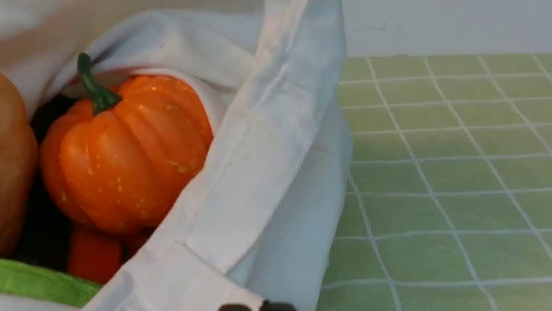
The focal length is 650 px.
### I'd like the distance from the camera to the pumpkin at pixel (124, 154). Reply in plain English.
From where the picture was taken, the pumpkin at pixel (124, 154) is about 25.1 cm away.

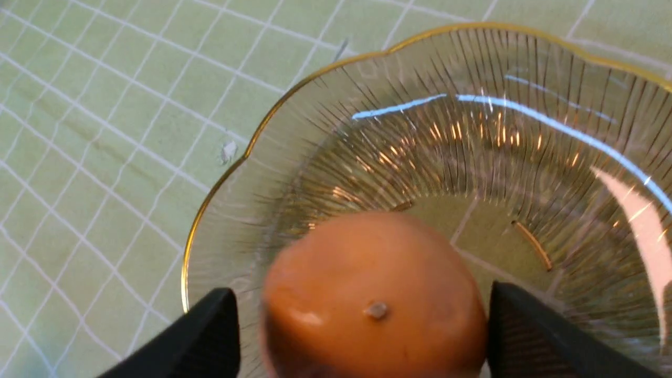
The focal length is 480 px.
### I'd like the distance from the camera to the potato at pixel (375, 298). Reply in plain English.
From where the picture was taken, the potato at pixel (375, 298) is about 10.6 cm away.

